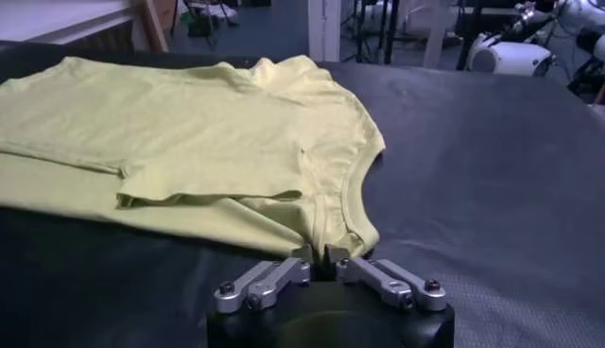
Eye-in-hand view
I want to know how far pixel (465, 59) is from the fabric at (190, 142). In cm, please.
Answer: 218.4 cm
How far are pixel (122, 307) and pixel (79, 227) from each other? In cm, please.
Answer: 10.4 cm
please estimate depth for the fabric at (190, 142)
In cm, please.
Answer: 36.5 cm
Can you estimate how far pixel (515, 68) is from pixel (19, 278)? In cm, please.
Answer: 279.7 cm
Please report the distance between the lens and pixel (515, 68). In cm, please.
Answer: 223.3 cm
How much farther into the scene does pixel (79, 227) lie than pixel (122, 307)? In cm, please.
Answer: 5.8 cm
From pixel (218, 46), how far is pixel (76, 264)? In cm, please.
Answer: 331.5 cm
Give me the depth of pixel (218, 46). In cm, please.
Answer: 316.2 cm
